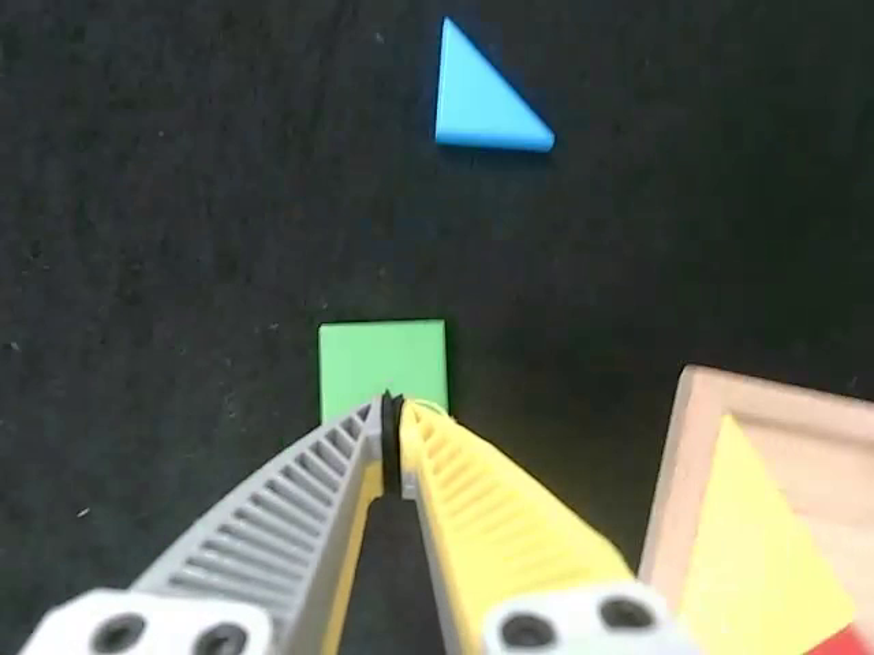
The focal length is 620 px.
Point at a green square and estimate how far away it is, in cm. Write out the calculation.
Location: (383, 360)
Edges: (318, 372), (445, 368)
Apparent size = sqrt((445 - 318)**2 + (372 - 368)**2) = 127 px
Actual size ~ 3.5 cm
Distance from the camera = focal length * actual size / apparent size = 620 * 3.5 / 127 = 17.1 cm
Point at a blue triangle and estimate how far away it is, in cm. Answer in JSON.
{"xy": [484, 103], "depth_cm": 17.5}
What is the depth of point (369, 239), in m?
0.183
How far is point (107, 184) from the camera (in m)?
0.183
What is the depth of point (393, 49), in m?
0.185
